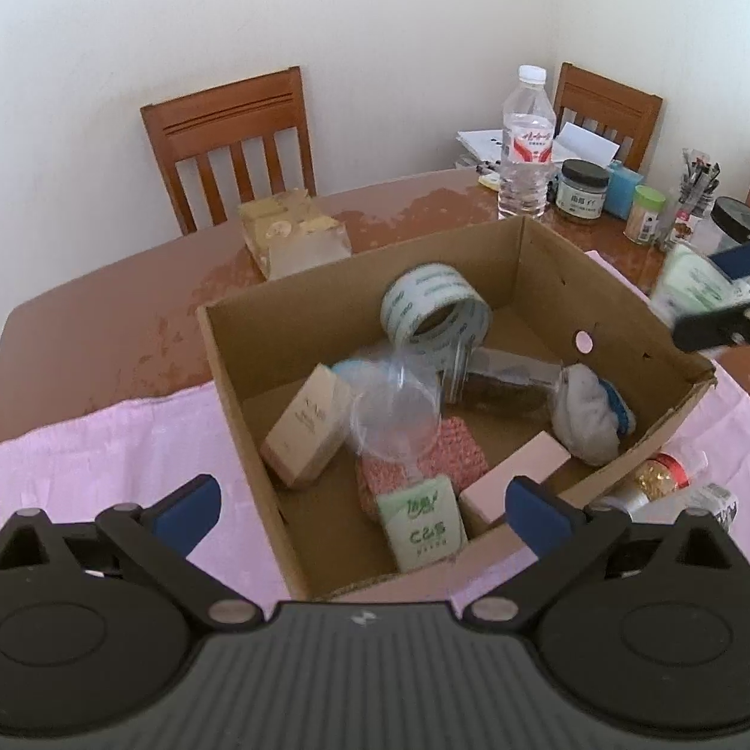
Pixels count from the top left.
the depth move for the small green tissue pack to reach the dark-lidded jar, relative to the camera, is farther
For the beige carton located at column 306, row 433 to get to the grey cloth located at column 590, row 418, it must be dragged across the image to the right.
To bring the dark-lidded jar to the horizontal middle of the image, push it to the left.
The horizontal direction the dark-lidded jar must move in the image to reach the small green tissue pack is left.
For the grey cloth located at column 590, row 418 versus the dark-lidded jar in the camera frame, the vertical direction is down.
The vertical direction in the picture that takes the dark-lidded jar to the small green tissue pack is down.
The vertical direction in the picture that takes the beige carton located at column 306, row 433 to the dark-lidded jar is up.
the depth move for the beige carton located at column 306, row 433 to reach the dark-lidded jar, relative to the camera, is farther
